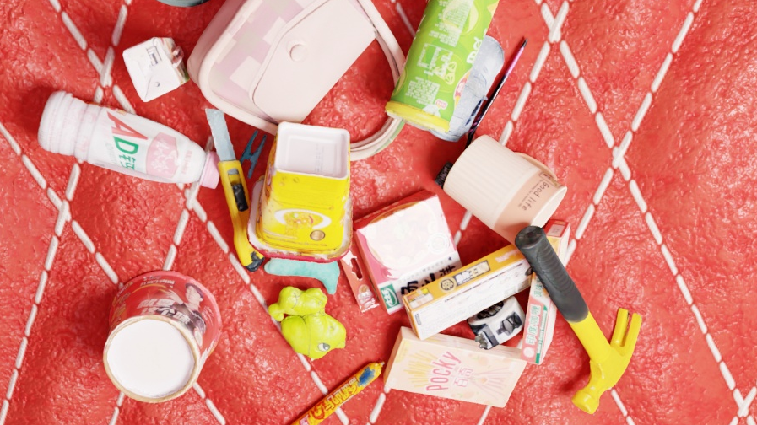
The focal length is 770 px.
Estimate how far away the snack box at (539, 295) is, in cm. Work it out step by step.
Endpoints: (561, 220), (529, 363)
True span ≈ 17.1 cm
Apparent span = √((561 − 529)² + (363 − 220)²) = 147 px
Distance from the camera = focal length × true span ÷ apparent span = 770 × 17.1 ÷ 147 = 89.6 cm
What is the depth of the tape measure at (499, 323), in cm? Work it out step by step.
Endpoints: (474, 339), (524, 313)
True span ≈ 6.7 cm
Apparent span = √((524 − 474)² + (339 − 313)²) = 56 px
Distance from the camera = focal length × true span ÷ apparent span = 770 × 6.7 ÷ 56 = 92.1 cm
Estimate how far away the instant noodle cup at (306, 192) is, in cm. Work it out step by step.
Endpoints: (301, 123), (302, 256)
True span ≈ 14.2 cm
Apparent span = √((302 − 301)² + (256 − 123)²) = 133 px
Distance from the camera = focal length × true span ÷ apparent span = 770 × 14.2 ÷ 133 = 82.2 cm
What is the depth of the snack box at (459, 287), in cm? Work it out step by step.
Endpoints: (409, 320), (528, 262)
True span ≈ 15.2 cm
Apparent span = √((528 − 409)² + (320 − 262)²) = 132 px
Distance from the camera = focal length × true span ÷ apparent span = 770 × 15.2 ÷ 132 = 88.7 cm
